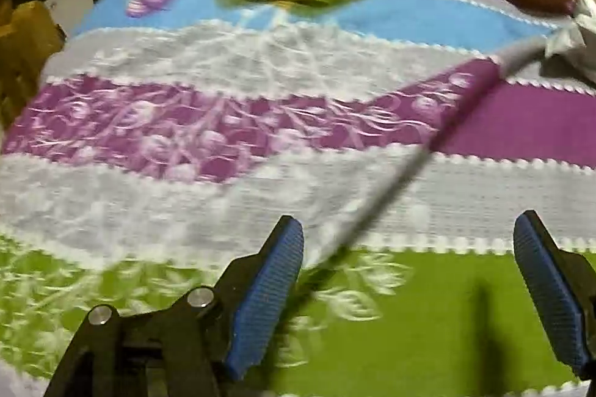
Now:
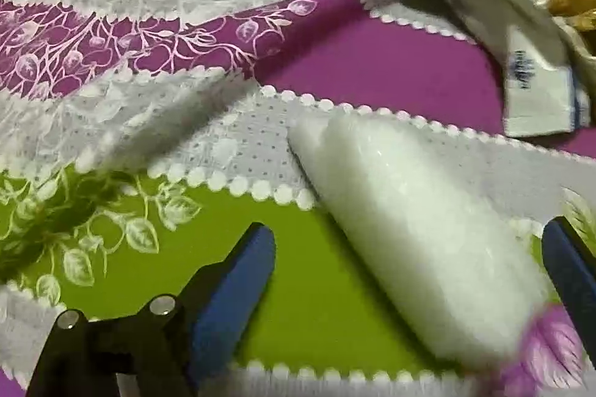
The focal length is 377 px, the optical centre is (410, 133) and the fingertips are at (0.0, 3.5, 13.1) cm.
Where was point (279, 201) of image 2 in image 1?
[478, 252]
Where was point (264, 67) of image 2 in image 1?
[437, 137]
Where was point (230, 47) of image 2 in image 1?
[417, 123]
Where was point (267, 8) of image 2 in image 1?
[430, 83]
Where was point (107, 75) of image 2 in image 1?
[284, 155]
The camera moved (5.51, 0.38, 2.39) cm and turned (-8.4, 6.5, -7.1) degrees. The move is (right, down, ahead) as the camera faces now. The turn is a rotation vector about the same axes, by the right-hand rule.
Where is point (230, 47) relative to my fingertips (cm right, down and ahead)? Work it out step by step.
In image 1: (417, 123)
Lens distortion: too large to triangulate
Depth ≈ 13.2 cm
Right of the camera ≈ -7.0 cm
Down from the camera ≈ -3.4 cm
From the fingertips = (right, down, depth) − fingertips = (-7.0, -3.4, 13.2) − (0.0, 3.5, 13.1) = (-7.0, -6.9, 0.1) cm
Between the fingers? no
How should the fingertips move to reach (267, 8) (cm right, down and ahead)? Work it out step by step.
In image 1: (430, 83)
Lens distortion: too large to triangulate
Depth ≈ 14.8 cm
Right of the camera ≈ -6.1 cm
Down from the camera ≈ -5.4 cm
From the fingertips = (right, down, depth) − fingertips = (-6.1, -5.4, 14.8) − (0.0, 3.5, 13.1) = (-6.1, -8.9, 1.7) cm
Between the fingers? no
